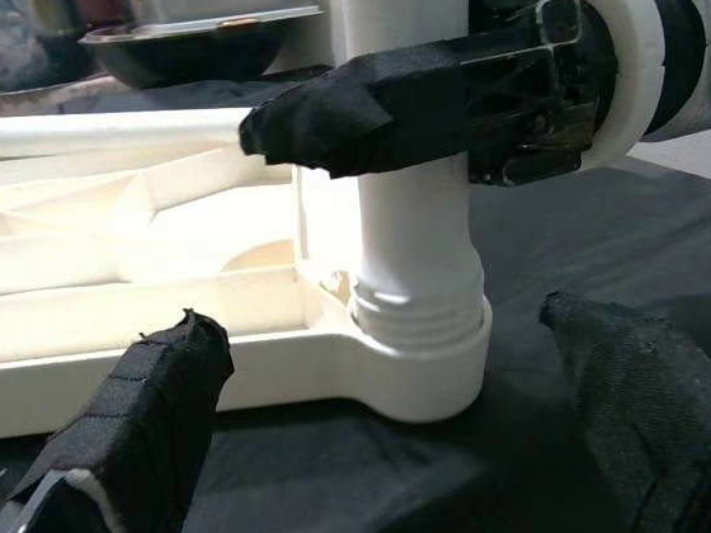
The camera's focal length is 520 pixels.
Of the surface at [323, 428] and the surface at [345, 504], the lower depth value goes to the surface at [345, 504].
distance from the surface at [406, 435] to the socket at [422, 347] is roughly 3.3 centimeters
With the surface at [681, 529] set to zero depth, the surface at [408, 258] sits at 10.1 centimeters.
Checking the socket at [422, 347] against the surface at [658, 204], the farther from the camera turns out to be the surface at [658, 204].
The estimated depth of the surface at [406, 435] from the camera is 18.3 centimeters.
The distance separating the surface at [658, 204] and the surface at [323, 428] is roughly 27.0 centimeters.
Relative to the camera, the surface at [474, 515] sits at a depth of 16.1 centimeters.
